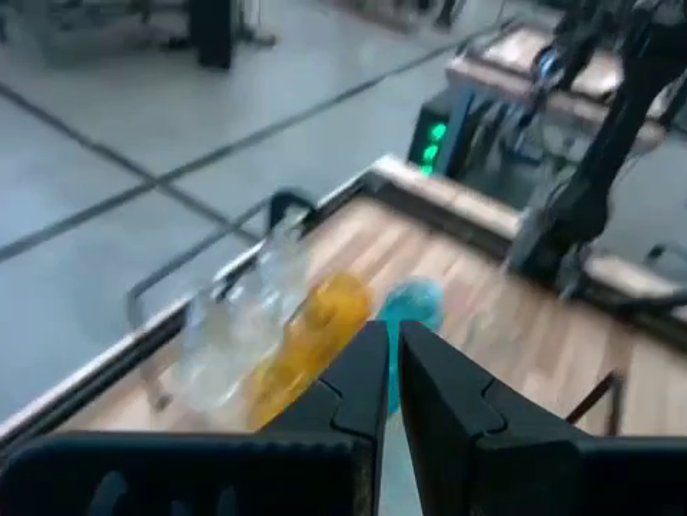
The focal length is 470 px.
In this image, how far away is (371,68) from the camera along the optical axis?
4076 millimetres

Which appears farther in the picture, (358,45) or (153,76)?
(358,45)

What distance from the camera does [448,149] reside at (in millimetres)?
2088

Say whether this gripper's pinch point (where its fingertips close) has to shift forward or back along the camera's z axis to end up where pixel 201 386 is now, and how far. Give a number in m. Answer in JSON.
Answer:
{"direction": "forward", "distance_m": 0.390}

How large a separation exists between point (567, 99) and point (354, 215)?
1.245 m

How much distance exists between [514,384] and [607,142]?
0.369 m

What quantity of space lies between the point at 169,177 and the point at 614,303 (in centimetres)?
211.5

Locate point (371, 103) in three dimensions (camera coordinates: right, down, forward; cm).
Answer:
(21.3, -116.1, 350.6)

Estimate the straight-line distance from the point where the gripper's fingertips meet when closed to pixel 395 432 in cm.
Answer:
42.4

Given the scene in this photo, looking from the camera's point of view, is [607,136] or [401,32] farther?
[401,32]

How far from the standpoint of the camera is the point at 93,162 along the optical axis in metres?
2.315

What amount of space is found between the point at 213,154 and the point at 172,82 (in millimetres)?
968

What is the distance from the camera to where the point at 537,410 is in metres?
0.064

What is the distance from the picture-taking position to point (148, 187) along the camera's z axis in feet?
7.372

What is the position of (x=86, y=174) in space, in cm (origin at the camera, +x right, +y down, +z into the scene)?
(-122.5, -39.9, 223.4)

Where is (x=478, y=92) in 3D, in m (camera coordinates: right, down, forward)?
(0.510, -0.621, 1.732)

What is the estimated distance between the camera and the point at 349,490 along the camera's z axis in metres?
0.035

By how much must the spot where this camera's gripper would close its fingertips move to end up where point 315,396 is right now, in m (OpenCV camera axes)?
(-0.017, 0.000, -0.041)

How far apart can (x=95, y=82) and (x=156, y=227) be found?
1.539m

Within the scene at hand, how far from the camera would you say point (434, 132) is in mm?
2326

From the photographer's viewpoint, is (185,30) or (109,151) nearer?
(109,151)

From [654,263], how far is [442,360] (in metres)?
2.661

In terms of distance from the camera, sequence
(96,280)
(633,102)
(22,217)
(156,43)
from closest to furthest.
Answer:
(633,102)
(96,280)
(22,217)
(156,43)

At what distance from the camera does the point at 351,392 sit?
69mm

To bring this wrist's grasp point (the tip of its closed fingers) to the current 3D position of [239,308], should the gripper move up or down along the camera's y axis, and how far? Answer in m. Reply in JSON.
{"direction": "down", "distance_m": 0.033}

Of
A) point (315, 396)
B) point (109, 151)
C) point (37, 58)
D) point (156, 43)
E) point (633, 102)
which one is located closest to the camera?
point (315, 396)

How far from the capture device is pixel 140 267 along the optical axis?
182.8 cm
